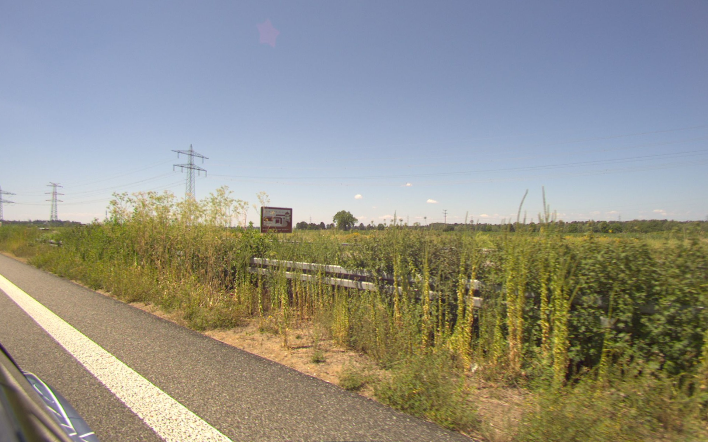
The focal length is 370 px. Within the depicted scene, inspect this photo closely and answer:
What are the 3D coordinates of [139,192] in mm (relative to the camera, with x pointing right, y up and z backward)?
(-5010, 631, -8828)

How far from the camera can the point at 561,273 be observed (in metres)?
3.34

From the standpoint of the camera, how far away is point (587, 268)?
3.21 metres

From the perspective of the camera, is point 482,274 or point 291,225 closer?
point 482,274

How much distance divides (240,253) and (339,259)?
209 cm

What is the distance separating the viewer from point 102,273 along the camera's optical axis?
31.4ft

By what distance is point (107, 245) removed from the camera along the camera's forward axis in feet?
36.7

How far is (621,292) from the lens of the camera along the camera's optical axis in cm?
325

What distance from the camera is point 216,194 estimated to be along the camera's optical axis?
22.7 feet

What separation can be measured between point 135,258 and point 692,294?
33.3 ft

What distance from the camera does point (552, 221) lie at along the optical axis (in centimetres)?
355

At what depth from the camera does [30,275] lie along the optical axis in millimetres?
11400

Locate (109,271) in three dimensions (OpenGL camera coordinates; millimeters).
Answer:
(-6062, -1270, -9327)

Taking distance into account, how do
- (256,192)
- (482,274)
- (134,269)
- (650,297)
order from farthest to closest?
(134,269) > (256,192) > (482,274) > (650,297)

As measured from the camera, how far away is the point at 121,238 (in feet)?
32.2

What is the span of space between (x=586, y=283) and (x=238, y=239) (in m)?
6.16

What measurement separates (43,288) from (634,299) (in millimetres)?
11402

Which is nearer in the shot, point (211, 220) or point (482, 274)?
point (482, 274)

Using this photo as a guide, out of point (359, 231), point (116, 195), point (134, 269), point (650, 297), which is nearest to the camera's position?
point (650, 297)

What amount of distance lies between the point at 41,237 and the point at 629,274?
24.7 meters

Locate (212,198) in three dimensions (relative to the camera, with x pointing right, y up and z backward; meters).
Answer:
(-2.46, 0.37, -6.64)

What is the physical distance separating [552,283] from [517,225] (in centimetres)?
66

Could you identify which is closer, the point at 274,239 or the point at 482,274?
the point at 482,274
